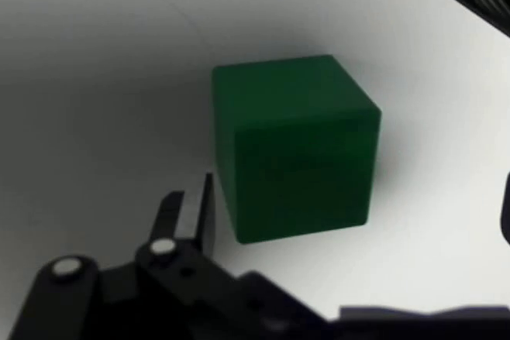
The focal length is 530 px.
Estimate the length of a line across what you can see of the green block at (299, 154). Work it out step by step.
Physical size: about 6.7 cm
Edges: (290, 59), (308, 233)
Size in pixels = sqrt((308 - 290)^2 + (233 - 59)^2) = 175 px
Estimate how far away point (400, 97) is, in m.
0.237
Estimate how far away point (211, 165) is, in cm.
23.2
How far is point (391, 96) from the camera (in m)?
0.236
